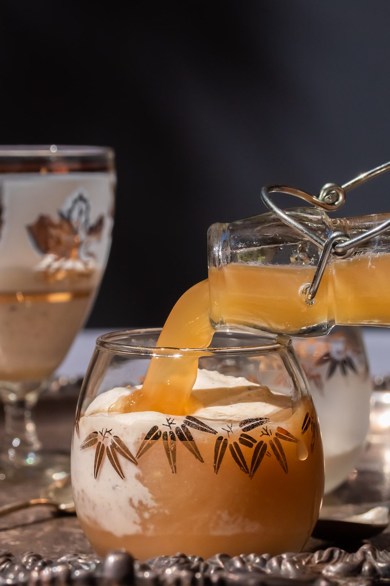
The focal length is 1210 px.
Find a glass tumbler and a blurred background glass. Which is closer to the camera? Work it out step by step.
Glass tumbler: at (198, 452), depth ≈ 39.5 cm
Blurred background glass: at (339, 396), depth ≈ 50.3 cm
Compare the depths: 39.5 < 50.3
Closer to the camera: glass tumbler
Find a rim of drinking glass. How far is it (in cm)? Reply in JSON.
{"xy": [145, 350], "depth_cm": 41.2}
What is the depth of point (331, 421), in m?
0.50
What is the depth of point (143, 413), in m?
0.41
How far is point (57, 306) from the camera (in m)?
0.59
